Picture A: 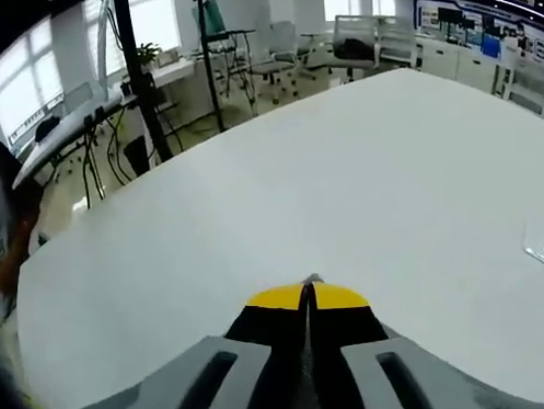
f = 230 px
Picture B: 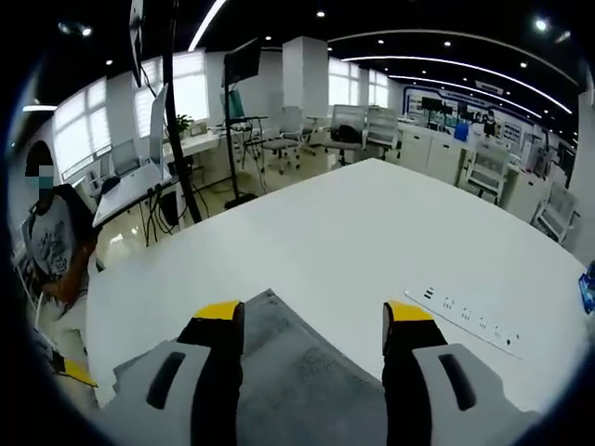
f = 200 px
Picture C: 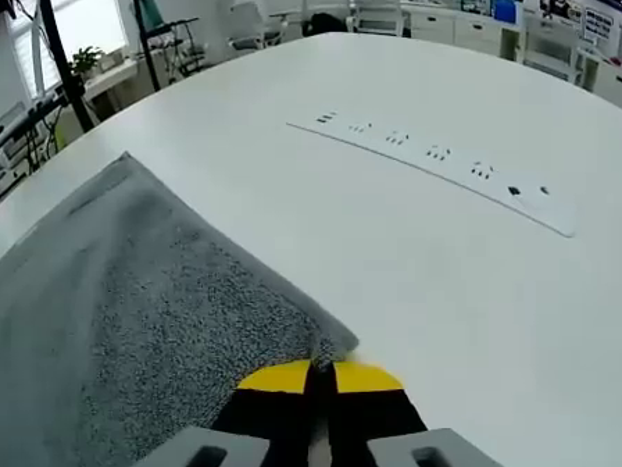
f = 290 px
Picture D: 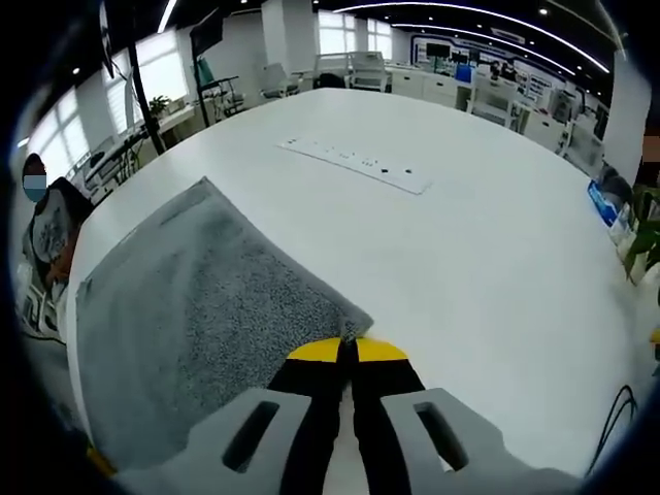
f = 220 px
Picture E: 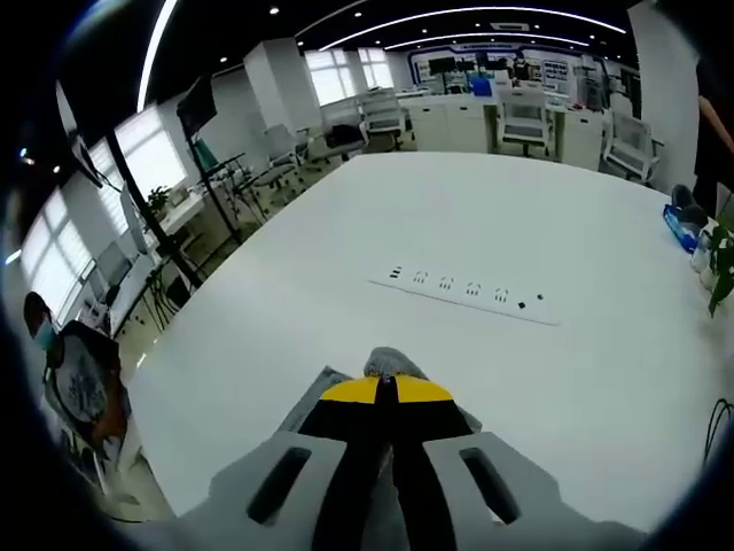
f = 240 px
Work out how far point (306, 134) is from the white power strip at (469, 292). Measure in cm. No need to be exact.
Around 356 centimetres
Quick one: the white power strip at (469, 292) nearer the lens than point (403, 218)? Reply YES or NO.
YES
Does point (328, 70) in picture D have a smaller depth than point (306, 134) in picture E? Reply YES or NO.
YES
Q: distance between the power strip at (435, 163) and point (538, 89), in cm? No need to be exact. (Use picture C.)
Around 41 centimetres
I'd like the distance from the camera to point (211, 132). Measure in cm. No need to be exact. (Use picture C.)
Around 33 centimetres
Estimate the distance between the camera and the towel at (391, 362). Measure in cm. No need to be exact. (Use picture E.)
Around 12 centimetres
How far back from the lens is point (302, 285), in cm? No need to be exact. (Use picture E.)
Around 43 centimetres
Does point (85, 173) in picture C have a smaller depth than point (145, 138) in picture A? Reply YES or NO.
YES
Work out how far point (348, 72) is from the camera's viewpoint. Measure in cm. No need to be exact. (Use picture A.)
Around 198 centimetres
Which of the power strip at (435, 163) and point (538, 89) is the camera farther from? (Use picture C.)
Point (538, 89)
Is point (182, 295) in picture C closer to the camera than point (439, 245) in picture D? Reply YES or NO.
YES
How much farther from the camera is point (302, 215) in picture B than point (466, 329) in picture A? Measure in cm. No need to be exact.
38 centimetres
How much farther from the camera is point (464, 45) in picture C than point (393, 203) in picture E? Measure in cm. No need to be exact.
116 centimetres
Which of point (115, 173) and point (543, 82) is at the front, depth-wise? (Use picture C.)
Point (115, 173)
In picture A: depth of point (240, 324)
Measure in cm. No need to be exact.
Around 8 centimetres
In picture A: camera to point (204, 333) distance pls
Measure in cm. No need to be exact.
Around 15 centimetres
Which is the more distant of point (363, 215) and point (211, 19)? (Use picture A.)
Point (211, 19)
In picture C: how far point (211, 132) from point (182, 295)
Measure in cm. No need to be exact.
Around 24 centimetres
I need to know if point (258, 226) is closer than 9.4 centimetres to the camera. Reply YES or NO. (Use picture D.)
NO
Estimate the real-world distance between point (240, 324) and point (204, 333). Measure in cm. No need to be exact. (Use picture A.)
Around 9 centimetres
